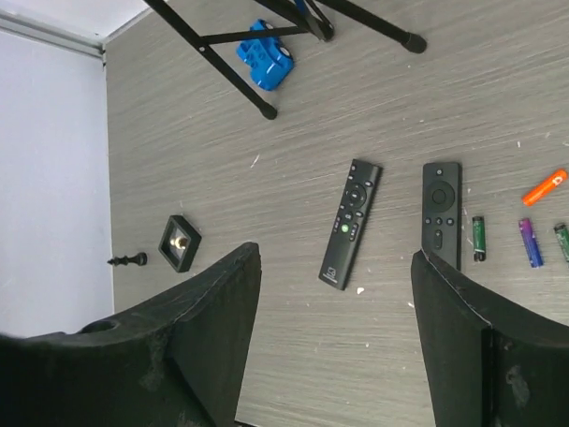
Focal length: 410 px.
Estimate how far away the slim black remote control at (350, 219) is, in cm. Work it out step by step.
True span: about 15.0 cm
Opposite edges: (332, 285), (367, 163)
Span in the image = sqrt((367 - 332)^2 + (285 - 163)^2) = 127 px
Depth = focal length * true span / span in the image = 410 * 15.0 / 127 = 48.4 cm
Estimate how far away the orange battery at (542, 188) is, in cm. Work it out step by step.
True span: about 4.4 cm
Opposite edges: (524, 203), (565, 171)
Span in the image = sqrt((565 - 524)^2 + (203 - 171)^2) = 52 px
Depth = focal length * true span / span in the image = 410 * 4.4 / 52 = 34.7 cm
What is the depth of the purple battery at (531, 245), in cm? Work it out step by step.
True span: about 4.4 cm
Opposite edges: (523, 219), (538, 267)
Span in the image = sqrt((538 - 523)^2 + (267 - 219)^2) = 50 px
Depth = focal length * true span / span in the image = 410 * 4.4 / 50 = 36.1 cm
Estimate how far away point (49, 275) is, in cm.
78.7
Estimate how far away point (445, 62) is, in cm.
42.2
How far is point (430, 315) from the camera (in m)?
0.11
